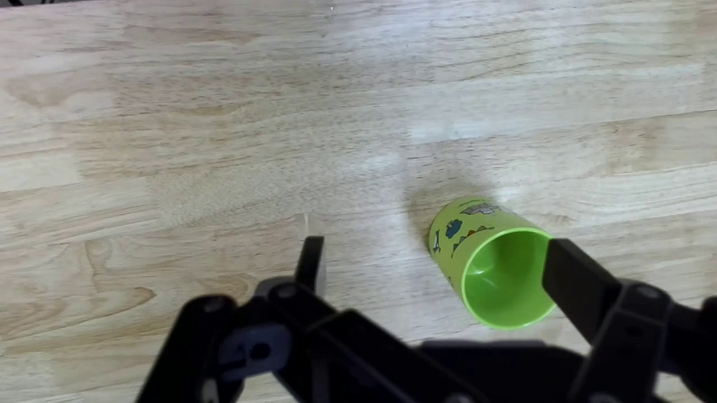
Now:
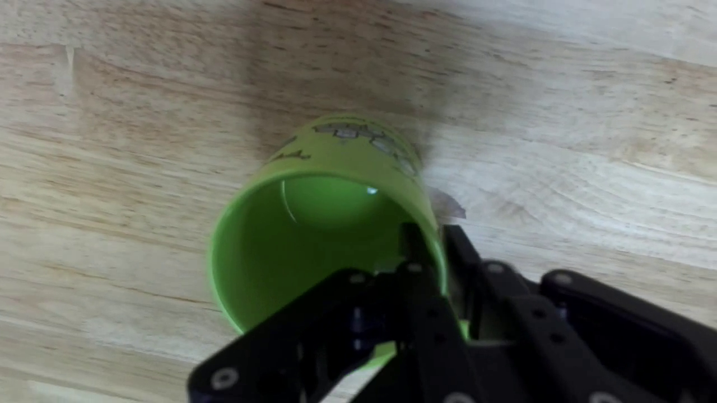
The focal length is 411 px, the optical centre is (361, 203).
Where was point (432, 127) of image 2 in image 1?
[507, 191]
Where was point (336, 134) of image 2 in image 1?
[484, 213]
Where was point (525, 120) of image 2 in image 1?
[553, 171]
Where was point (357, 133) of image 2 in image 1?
[490, 208]
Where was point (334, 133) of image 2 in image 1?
[482, 212]
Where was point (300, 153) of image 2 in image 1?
[484, 228]
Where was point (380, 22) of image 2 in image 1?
[468, 149]
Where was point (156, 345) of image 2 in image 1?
hidden
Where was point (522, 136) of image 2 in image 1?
[554, 180]
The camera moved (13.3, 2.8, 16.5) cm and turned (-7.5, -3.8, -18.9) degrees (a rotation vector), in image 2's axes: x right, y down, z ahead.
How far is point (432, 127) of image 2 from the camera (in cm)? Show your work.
Match in image 1: (507, 191)
Lens distortion: small
Without the rotation = (507, 191) rotated by (7.5, 3.8, 18.9) degrees = (544, 191)
Parallax in x = 544 - 432 = 112 px
Pixels from centre = 544 - 361 = 183 px
Depth = (focal length × move right - pixels from centre × move ahead) / parallax = (411 × 13.3 - 183 × 16.5) / 112 = (5466.3 - 3019.5) / 112 = 2446.8 / 112 = 21.8 cm
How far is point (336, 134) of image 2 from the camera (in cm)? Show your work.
Match in image 1: (484, 213)
Lens distortion: small
Without the rotation = (484, 213) rotated by (7.5, 3.8, 18.9) degrees = (512, 204)
Parallax in x = 512 - 336 = 176 px
Pixels from centre = 512 - 361 = 151 px
Depth = (focal length × move right - pixels from centre × move ahead) / parallax = (411 × 13.3 - 151 × 16.5) / 176 = (5466.3 - 2491.5) / 176 = 2974.8 / 176 = 16.9 cm
